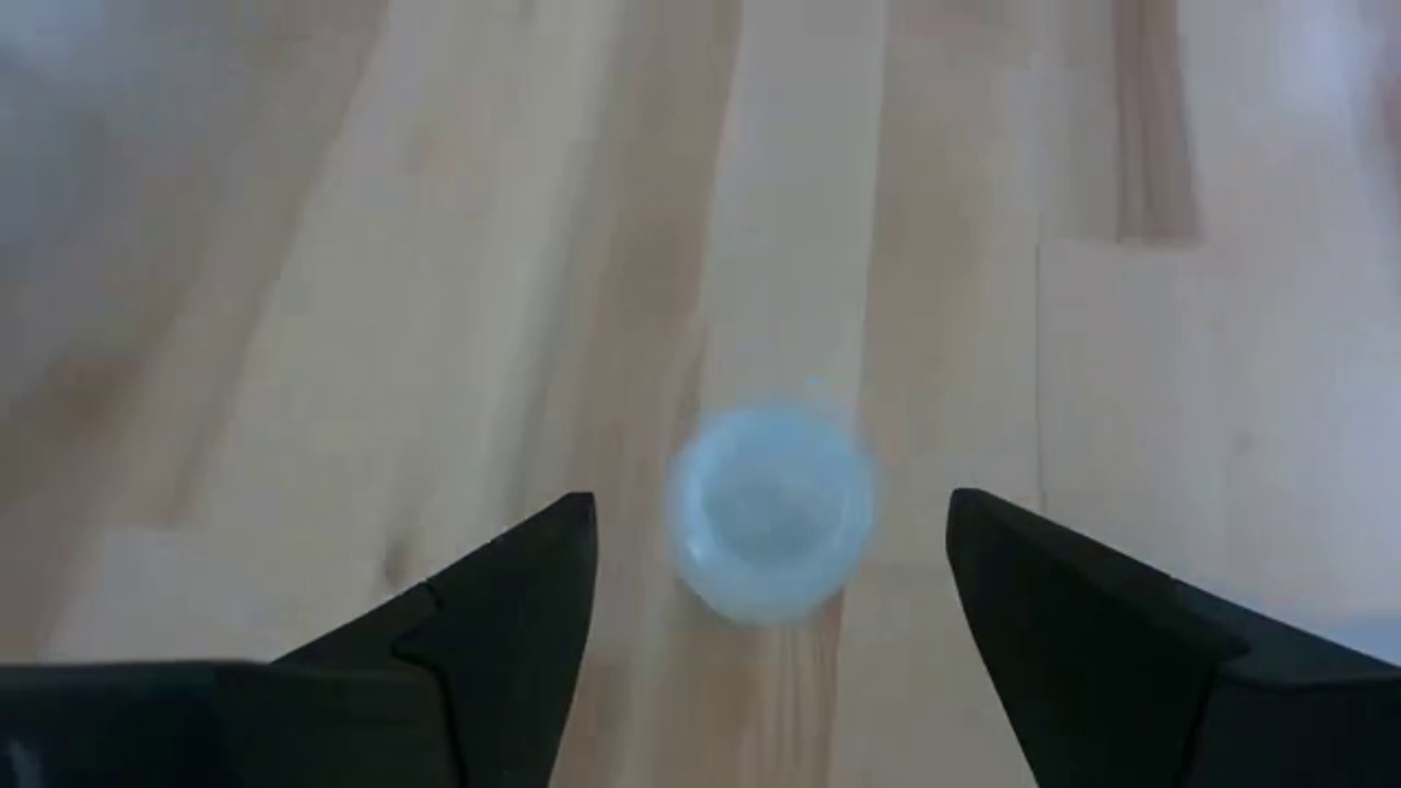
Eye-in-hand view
How wide does the pale translucent bottle measure?
about 4.8 cm

At what distance from the camera does the pale translucent bottle appear?
about 16.5 cm

